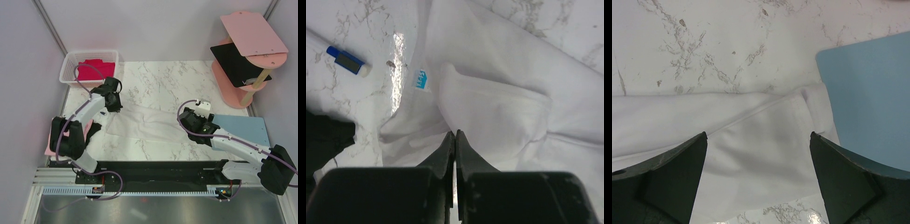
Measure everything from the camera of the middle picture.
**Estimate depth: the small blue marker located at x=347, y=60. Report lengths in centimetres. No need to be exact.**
Maybe 18 centimetres.

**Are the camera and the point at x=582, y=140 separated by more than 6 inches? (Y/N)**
Y

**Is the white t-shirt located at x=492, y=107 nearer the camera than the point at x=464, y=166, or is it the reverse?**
The nearer one is the point at x=464, y=166.

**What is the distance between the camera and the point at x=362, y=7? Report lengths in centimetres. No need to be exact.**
About 17 centimetres.

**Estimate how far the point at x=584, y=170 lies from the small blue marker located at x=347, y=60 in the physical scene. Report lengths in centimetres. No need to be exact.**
Straight line: 38 centimetres.

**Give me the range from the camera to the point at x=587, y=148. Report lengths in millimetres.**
Around 287 millimetres.

